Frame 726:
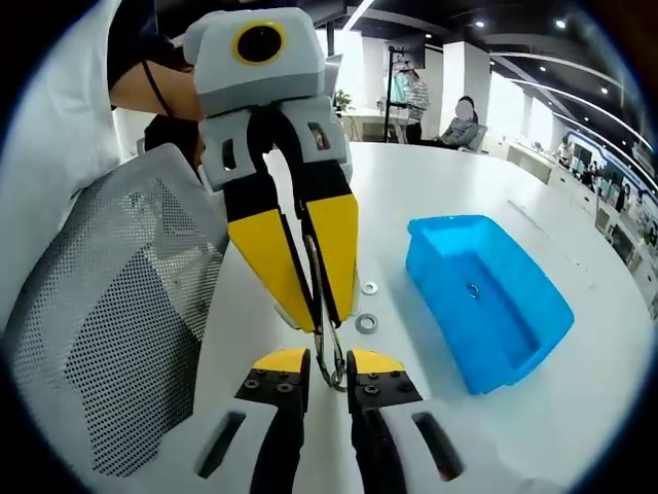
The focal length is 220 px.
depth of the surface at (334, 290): 0.08 meters
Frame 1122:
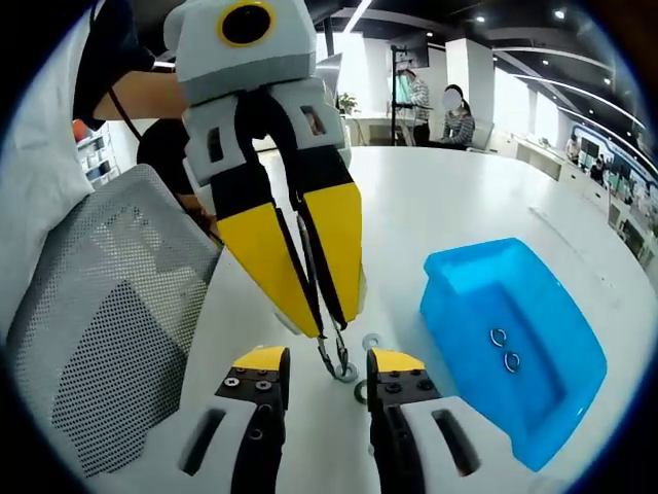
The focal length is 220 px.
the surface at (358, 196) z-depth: 0.08 meters
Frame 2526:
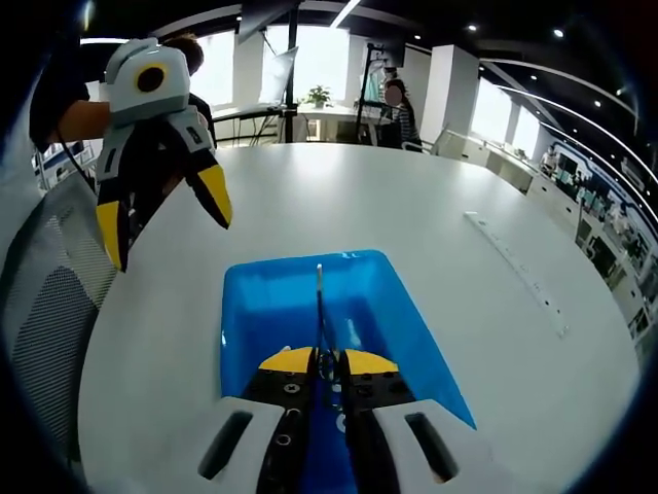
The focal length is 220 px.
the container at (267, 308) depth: 0.17 meters
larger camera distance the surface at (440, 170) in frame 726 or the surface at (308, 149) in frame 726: The surface at (440, 170) in frame 726
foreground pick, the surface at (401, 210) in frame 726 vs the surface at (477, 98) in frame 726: The surface at (401, 210) in frame 726
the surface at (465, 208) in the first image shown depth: 0.33 meters
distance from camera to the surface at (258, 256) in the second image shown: 0.07 meters
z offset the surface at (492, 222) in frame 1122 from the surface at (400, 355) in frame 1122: 0.17 meters
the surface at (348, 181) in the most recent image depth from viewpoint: 0.41 meters
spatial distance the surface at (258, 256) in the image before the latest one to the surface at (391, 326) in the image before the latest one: 0.13 meters
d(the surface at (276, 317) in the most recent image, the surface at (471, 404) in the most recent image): 0.18 meters
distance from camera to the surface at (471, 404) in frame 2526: 0.12 meters
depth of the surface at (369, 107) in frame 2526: 1.70 meters
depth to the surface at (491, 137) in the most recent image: 3.36 meters
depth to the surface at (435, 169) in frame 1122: 0.46 meters
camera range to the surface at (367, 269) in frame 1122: 0.21 meters
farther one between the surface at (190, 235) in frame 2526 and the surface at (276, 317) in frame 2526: The surface at (190, 235) in frame 2526
